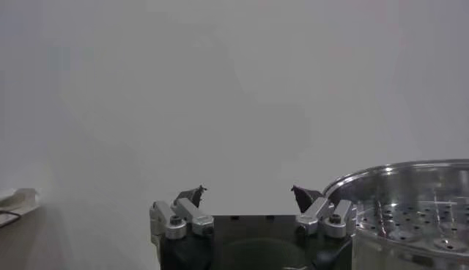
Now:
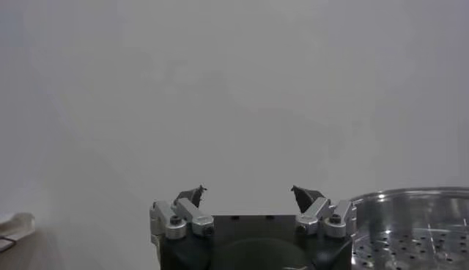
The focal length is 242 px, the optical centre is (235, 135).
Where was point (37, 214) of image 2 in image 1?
[40, 190]
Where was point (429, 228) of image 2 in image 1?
[435, 201]
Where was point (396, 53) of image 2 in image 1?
[406, 24]
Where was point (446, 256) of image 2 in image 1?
[451, 226]
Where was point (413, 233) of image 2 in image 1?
[418, 205]
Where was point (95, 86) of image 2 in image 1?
[93, 60]
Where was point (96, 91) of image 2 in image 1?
[94, 65]
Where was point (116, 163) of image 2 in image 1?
[117, 139]
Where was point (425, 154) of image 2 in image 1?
[431, 130]
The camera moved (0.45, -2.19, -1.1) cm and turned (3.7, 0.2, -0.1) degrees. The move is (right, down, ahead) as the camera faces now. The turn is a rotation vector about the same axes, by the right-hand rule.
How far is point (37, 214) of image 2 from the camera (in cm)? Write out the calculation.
In image 1: (40, 190)
Lens distortion: small
Without the rotation = (40, 190) rotated by (-3.7, -0.2, 0.1) degrees = (35, 207)
Shift in y = 207 - 214 = -7 px, too small to triangulate
Depth ≈ 59.1 cm
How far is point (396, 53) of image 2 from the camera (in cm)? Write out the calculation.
In image 1: (406, 24)
Lens distortion: small
Without the rotation = (406, 24) rotated by (-3.7, -0.2, 0.1) degrees = (400, 43)
Shift in y = 43 - 53 = -10 px
Pixels from centre = 43 - 135 = -92 px
Depth = (focal length · move down - pixels from centre · move ahead) / shift = (242 · (-2.19) - (-92) · (-1.1)) / (-10) = (-529.98 - 101.2) / (-10) = -631.18 / (-10) = 63.1 cm
